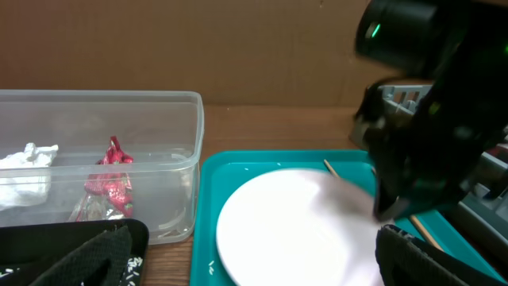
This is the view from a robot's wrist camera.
tool tip to the white tissue at <24, 190>, distance please
Reply in plain English.
Approximately 0.230 meters.
How far does the TCP still need to travel forward to reach the level of the white plate at <297, 225>? Reply in plain English.
0.159 meters ahead.
Is the white plate at <297, 225> left or right of the robot hand? Reply in plain English.
Right, judging by the image.
